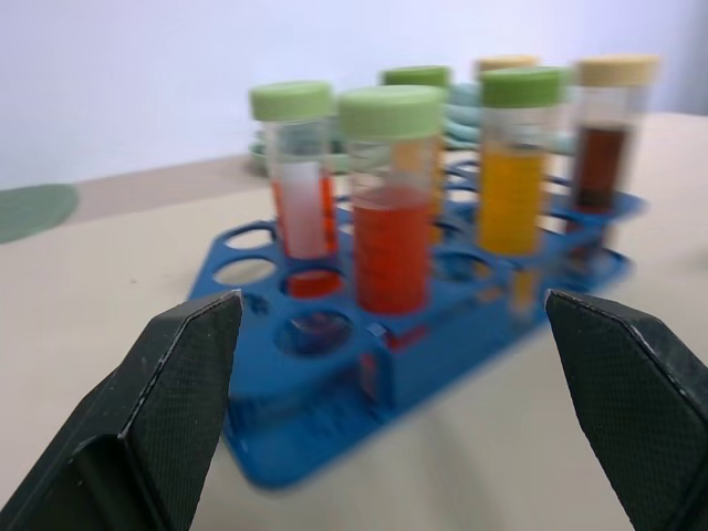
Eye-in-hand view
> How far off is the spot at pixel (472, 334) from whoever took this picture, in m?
Its depth is about 0.19 meters.
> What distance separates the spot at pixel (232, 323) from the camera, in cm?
10 centimeters from the camera.
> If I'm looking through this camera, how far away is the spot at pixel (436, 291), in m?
I'd estimate 0.18 meters.
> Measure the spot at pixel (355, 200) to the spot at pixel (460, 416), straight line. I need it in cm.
That's roughly 10 centimeters.
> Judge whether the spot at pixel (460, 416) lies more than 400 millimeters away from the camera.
no
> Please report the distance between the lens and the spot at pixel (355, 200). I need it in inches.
The depth is 6 inches.
